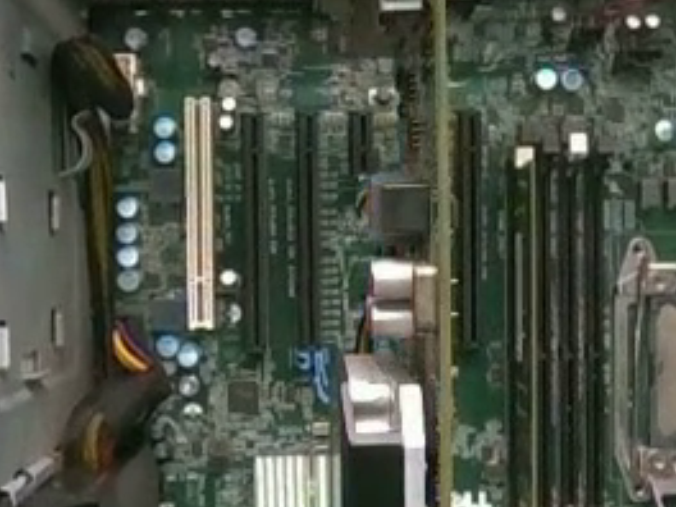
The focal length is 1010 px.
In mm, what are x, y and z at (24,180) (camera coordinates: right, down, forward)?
(-91, -21, 295)

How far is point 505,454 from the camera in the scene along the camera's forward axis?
39.0 cm

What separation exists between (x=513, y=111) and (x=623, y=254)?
70 millimetres

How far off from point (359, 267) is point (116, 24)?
130mm

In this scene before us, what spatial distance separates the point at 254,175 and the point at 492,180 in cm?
9.1

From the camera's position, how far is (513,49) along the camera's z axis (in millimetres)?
392

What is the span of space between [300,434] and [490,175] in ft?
0.405

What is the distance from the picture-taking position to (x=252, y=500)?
1.264 ft

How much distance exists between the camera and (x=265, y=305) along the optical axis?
384mm

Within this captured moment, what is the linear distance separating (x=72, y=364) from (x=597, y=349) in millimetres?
196

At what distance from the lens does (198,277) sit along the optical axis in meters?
0.373

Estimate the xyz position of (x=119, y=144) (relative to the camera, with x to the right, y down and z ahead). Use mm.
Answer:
(-83, -41, 384)

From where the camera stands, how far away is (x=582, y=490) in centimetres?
38.7

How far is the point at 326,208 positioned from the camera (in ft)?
1.273

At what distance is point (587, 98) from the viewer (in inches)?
15.46

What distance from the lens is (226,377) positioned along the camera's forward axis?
0.386m

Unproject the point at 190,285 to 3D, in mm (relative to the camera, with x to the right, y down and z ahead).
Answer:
(-54, 12, 372)

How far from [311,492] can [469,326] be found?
0.289ft
